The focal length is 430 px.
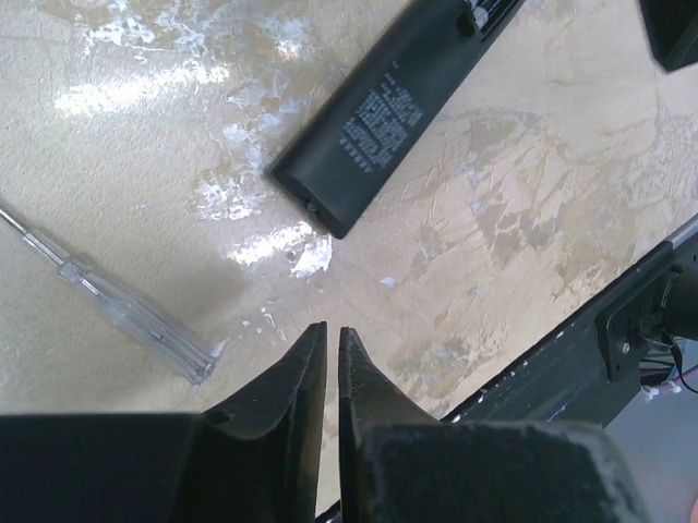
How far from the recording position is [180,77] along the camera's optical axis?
6.50 inches

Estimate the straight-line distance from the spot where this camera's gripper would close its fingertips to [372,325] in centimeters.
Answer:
8.9

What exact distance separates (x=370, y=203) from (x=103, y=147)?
0.396ft

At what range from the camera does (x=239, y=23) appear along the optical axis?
17.3 cm

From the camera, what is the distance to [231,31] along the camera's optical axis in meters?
0.172

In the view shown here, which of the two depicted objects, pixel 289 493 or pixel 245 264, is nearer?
pixel 289 493

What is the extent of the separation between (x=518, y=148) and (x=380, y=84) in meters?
0.123

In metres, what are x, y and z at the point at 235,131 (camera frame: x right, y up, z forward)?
(-0.051, 0.057, 0.179)

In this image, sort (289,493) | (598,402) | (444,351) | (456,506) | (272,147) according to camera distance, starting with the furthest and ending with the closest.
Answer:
1. (598,402)
2. (444,351)
3. (272,147)
4. (289,493)
5. (456,506)

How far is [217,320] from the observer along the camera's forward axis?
0.190m

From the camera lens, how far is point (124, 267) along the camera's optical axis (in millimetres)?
166

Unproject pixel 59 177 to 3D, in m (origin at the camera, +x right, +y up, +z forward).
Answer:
(-0.106, 0.031, 0.150)

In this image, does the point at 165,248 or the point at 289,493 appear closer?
the point at 289,493

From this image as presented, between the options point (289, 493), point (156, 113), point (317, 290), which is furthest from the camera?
point (317, 290)

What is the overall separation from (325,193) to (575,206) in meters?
0.217

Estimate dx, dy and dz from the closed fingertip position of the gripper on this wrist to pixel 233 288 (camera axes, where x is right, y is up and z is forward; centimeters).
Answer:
(-4.7, 1.4, 4.3)

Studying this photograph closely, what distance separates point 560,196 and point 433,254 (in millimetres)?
122

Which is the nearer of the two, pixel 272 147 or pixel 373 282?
pixel 272 147

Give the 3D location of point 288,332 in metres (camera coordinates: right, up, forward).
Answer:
(-0.033, -0.033, 0.209)

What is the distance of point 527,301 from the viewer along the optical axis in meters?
0.305

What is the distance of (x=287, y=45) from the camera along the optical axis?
18.4 cm

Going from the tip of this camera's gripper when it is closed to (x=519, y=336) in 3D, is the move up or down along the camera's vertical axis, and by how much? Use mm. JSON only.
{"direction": "down", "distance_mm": 27}

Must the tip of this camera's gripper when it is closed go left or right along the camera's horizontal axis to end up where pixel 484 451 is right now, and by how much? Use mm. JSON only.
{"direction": "right", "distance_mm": 18}

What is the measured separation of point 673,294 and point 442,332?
0.822 feet

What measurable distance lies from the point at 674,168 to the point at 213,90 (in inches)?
16.13

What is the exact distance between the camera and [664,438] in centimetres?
46.0

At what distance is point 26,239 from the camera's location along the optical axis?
148mm
